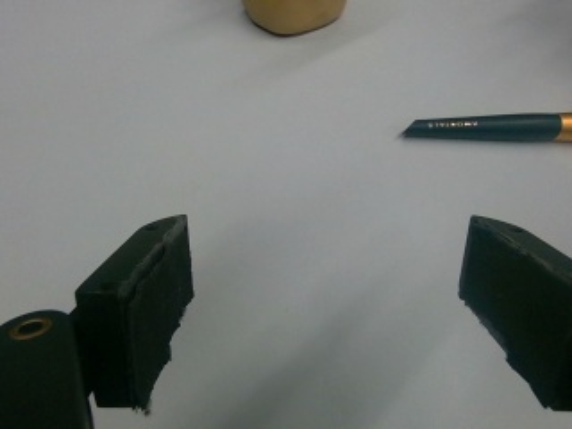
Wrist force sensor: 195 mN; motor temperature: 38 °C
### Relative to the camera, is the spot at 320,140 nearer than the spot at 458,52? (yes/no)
yes

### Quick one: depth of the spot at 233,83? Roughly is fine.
0.26 m

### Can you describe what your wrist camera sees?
Two dark gripper jaws are held over a plain pale surface, with a slim dark teal handle with a gold-coloured part at the right and part of a tan object at the top edge.

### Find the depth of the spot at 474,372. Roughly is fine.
0.17 m

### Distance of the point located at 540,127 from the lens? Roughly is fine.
0.24 m

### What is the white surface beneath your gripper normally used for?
A flat surface like that is normally used for resting or working on things.

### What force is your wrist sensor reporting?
My wrist force sensor is reporting 195 mN.

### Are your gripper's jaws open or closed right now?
Open

